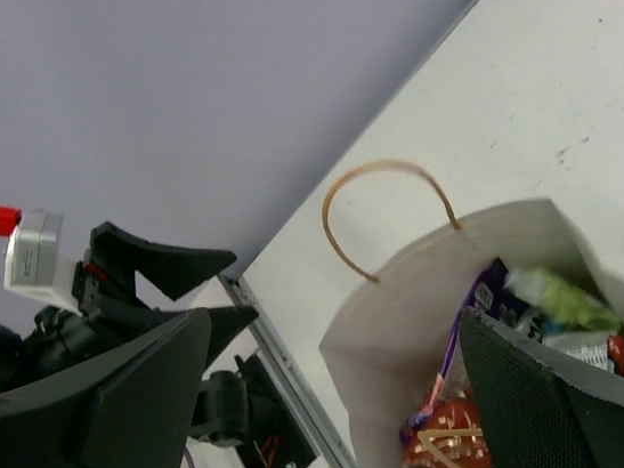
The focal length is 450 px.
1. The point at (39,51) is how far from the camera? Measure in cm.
53.3 cm.
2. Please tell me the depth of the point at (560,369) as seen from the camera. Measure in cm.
8.5 cm.
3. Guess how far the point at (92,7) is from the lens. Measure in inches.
21.1 in.
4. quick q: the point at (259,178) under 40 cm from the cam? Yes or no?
No.
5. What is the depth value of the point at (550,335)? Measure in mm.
344 mm.
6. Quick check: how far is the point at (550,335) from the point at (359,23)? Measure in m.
0.570 m.
